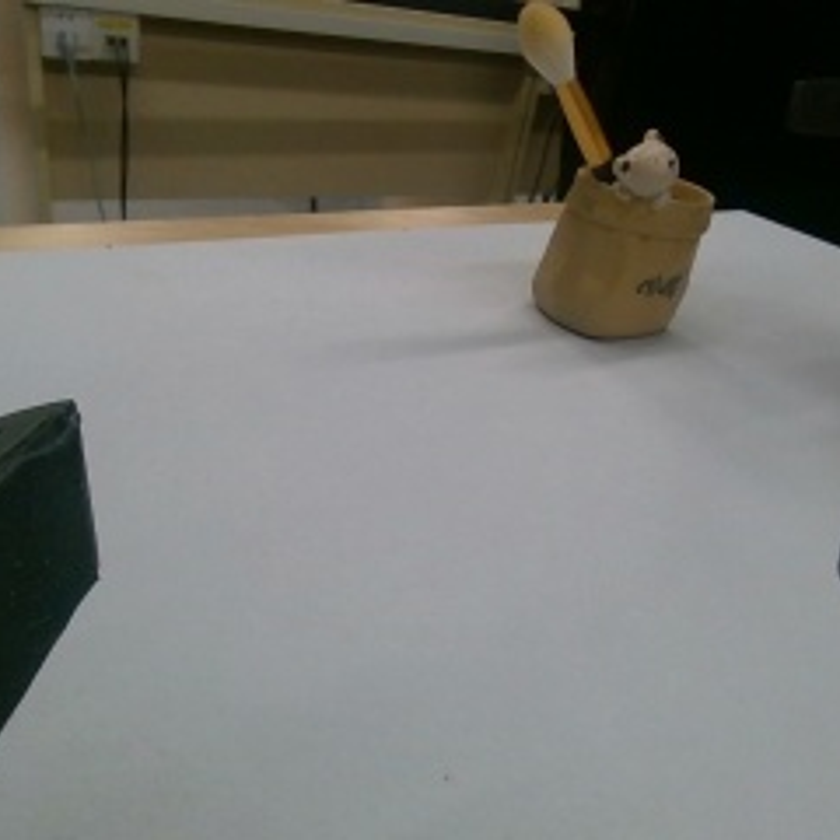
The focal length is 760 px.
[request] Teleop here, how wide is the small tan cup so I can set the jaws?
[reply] 7 centimetres
